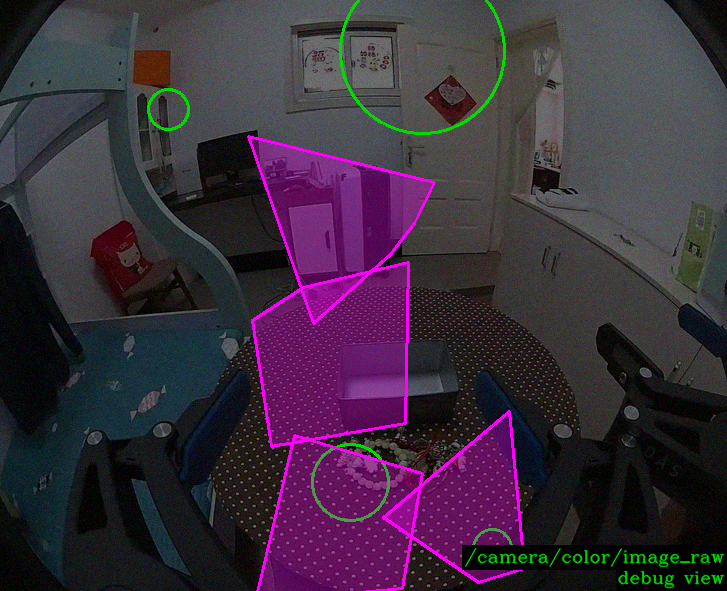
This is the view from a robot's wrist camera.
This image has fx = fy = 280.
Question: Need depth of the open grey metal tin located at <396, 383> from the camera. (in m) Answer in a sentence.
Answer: The depth at the open grey metal tin located at <396, 383> is 0.39 m.

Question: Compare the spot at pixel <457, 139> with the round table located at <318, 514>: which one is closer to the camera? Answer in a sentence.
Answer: Of the round table located at <318, 514> and the spot at pixel <457, 139>, the one nearer the lens is the round table located at <318, 514>.

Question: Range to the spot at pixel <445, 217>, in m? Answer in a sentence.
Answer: In camera coordinates, the spot at pixel <445, 217> has a depth of 2.24 m.

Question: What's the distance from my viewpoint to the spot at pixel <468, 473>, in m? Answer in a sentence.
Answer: The distance from the camera to the spot at pixel <468, 473> comes out to 0.26 m.

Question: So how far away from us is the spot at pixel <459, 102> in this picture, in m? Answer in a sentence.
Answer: The camera sees the spot at pixel <459, 102> at a depth of 1.72 m.

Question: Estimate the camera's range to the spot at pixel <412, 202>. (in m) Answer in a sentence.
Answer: Seen from the camera, the spot at pixel <412, 202> lies at a depth of 2.17 m.

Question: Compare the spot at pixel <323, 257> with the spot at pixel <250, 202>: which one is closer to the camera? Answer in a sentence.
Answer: Comparing the spot at pixel <323, 257> and the spot at pixel <250, 202>, the smaller distance from the camera belongs to the spot at pixel <323, 257>.

